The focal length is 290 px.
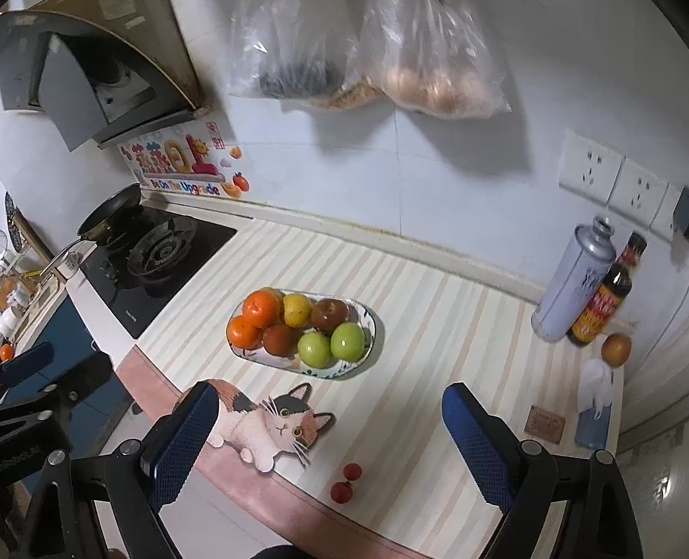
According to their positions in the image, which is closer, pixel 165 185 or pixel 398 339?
pixel 398 339

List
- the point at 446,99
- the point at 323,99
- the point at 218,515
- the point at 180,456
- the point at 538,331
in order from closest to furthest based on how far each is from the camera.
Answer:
the point at 180,456, the point at 446,99, the point at 323,99, the point at 538,331, the point at 218,515

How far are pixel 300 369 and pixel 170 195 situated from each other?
95.1cm

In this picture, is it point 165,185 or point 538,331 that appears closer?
point 538,331

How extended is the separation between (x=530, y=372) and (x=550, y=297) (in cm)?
13.1

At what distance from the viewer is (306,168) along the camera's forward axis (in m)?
0.60

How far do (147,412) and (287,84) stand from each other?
62.2 cm

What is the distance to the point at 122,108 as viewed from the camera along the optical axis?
561 mm

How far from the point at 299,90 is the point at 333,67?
0.191 feet

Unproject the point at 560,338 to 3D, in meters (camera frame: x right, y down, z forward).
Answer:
(0.401, 0.099, 0.432)

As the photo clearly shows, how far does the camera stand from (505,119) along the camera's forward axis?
324mm

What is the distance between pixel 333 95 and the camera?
367 millimetres

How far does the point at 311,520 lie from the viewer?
12.29 inches

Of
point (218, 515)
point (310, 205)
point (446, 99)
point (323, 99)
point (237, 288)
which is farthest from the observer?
point (218, 515)

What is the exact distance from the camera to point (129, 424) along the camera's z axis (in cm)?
116.8

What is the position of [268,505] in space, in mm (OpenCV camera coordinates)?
(-109, 330, 330)

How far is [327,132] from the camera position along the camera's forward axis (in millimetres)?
501

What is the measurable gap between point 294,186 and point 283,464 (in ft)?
1.87

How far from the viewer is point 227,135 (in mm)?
624

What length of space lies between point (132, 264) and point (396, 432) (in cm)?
80.8

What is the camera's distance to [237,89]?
34.4cm

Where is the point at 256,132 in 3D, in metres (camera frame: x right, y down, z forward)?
(-0.188, -0.329, 0.577)

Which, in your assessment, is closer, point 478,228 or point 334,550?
point 334,550
